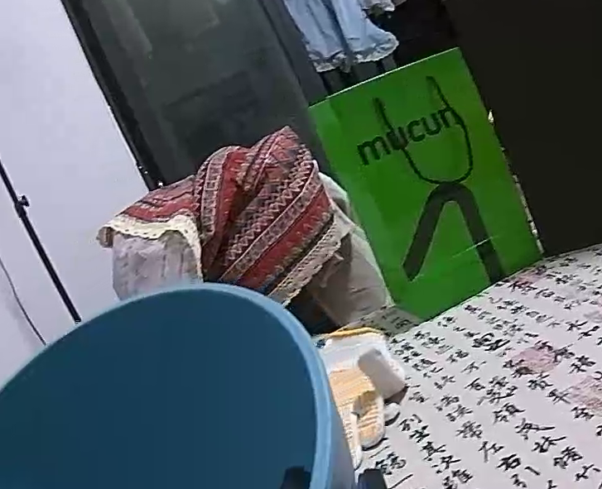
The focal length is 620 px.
Prompt: What's nearer the camera in this picture, point x=148, y=233 or point x=172, y=429?
Response: Point x=172, y=429

Prompt: Figure out the depth difference between point x=353, y=7 and the closer point x=298, y=145
Response: 4.5 ft

Prompt: How much distance separates the camera from point x=339, y=214?
Response: 4.5 ft

Prompt: closer one? point x=121, y=127 / point x=159, y=284
Response: Point x=159, y=284

Prompt: Length of the straight line joining point x=148, y=233 and point x=298, y=145?
Response: 1.2 ft

